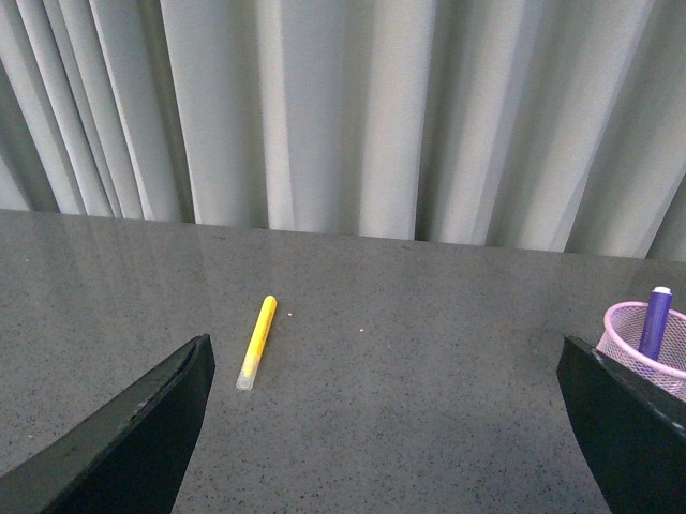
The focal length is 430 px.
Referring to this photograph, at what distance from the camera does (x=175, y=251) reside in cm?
61.1

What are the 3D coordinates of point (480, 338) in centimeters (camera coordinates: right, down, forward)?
(15.5, 8.5, 48.0)

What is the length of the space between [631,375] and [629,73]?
0.62 m

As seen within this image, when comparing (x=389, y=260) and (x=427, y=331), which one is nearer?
(x=427, y=331)

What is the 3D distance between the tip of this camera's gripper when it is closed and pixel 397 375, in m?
0.34

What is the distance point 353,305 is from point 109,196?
449 mm

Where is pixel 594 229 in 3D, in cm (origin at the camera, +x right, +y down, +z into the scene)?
(39.7, -5.3, 67.0)

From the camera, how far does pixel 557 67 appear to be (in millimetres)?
551

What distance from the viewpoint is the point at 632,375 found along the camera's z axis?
8.5cm

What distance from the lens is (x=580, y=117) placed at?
555mm

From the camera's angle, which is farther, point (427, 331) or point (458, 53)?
point (458, 53)

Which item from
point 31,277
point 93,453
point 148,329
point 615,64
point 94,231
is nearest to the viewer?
point 93,453

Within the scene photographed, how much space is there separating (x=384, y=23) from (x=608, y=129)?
340 millimetres

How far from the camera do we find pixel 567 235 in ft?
2.13

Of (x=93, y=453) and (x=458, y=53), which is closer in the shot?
(x=93, y=453)

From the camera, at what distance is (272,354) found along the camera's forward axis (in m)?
0.44

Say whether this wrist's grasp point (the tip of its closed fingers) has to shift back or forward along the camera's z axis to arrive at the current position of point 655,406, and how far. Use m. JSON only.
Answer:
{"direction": "back", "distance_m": 0.027}

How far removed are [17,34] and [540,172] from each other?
73.0 cm

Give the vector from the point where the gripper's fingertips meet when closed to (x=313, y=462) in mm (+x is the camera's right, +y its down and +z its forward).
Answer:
(-32, 138, 239)

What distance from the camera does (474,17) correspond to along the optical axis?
52.1 cm

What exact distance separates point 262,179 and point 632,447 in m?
0.64

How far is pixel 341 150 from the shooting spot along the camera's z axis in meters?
0.63

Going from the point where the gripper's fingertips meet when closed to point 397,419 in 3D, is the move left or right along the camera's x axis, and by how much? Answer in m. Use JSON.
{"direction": "right", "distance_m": 0.040}

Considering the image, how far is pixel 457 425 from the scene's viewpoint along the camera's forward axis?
1.241 feet

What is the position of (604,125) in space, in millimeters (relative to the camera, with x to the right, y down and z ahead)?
(337, -178, 548)

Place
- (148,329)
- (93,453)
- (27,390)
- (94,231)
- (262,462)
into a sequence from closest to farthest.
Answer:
(93,453)
(262,462)
(27,390)
(148,329)
(94,231)

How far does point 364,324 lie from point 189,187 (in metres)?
0.40
